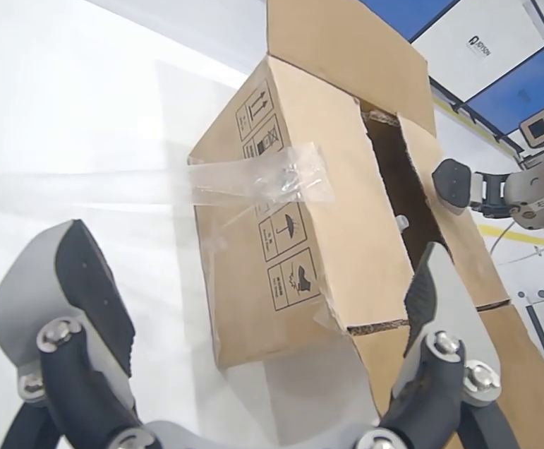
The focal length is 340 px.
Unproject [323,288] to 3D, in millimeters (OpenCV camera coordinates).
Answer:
(33, 41, 219)

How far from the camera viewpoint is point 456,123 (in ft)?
12.397

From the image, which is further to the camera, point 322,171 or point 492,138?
point 492,138

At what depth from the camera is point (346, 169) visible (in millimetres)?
282

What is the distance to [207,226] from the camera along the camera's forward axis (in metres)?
0.342

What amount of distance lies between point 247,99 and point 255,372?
0.857 feet

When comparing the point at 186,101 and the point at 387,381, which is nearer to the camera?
the point at 387,381

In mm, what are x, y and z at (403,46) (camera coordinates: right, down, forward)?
(173, -234, 448)

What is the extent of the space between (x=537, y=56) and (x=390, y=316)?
4489 millimetres

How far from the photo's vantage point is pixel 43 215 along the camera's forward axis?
0.892 ft

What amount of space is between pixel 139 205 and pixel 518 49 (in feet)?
14.344

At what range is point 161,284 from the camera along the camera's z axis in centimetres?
31.2

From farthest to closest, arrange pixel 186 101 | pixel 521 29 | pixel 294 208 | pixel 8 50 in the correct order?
1. pixel 521 29
2. pixel 186 101
3. pixel 8 50
4. pixel 294 208

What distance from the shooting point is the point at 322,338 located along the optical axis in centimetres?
21.8

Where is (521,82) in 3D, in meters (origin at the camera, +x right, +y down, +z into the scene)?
(2.733, -1.560, 3.688)

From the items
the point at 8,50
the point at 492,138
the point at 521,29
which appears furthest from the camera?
the point at 492,138

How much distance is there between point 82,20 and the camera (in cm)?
38.6

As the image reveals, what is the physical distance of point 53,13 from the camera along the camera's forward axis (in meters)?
0.364

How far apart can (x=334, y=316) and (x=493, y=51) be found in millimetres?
4205

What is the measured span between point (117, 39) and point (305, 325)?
0.413 meters

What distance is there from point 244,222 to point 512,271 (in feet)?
10.913

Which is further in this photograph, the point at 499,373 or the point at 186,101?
the point at 186,101

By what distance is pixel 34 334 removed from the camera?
0.249 feet
